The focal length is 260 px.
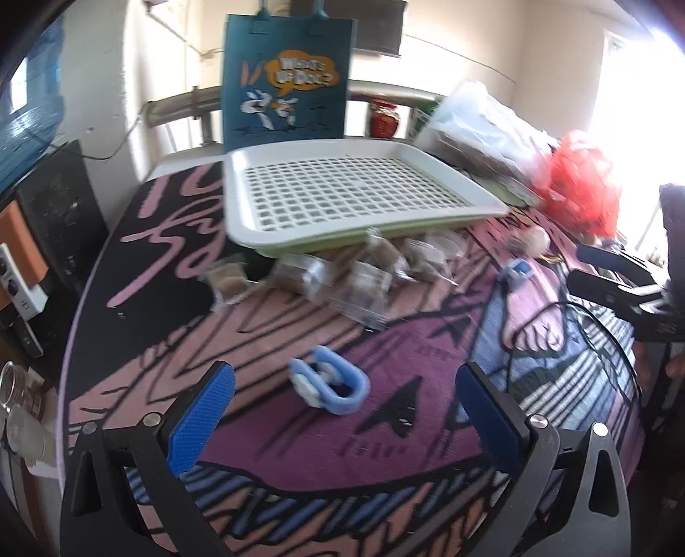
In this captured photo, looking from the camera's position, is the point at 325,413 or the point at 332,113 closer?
the point at 325,413

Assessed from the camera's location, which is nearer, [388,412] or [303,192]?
[388,412]

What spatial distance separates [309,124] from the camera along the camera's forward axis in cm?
45.9

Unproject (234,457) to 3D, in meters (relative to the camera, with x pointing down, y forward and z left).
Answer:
(0.087, 0.106, 0.056)

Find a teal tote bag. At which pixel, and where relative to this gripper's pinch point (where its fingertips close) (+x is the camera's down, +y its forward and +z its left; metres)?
(285, 82), offset (-0.431, 0.255, 0.113)

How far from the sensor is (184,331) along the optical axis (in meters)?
0.15

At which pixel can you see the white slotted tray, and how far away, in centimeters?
(343,193), 29.1 centimeters

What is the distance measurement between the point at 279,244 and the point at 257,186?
160 millimetres

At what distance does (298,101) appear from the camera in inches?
16.62

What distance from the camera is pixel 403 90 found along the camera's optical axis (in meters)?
0.55

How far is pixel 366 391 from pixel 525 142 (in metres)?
0.57

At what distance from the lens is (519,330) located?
7.19 inches

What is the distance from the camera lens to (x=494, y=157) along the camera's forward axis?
42.2 cm

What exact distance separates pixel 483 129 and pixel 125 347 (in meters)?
0.66

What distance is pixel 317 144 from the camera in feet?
1.20

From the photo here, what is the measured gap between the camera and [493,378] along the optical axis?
0.15m

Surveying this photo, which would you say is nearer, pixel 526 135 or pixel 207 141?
pixel 526 135

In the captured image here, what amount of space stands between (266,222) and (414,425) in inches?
8.16

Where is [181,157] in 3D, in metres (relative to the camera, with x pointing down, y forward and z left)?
(-0.269, 0.421, 0.338)

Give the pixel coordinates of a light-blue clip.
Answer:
[330,388]
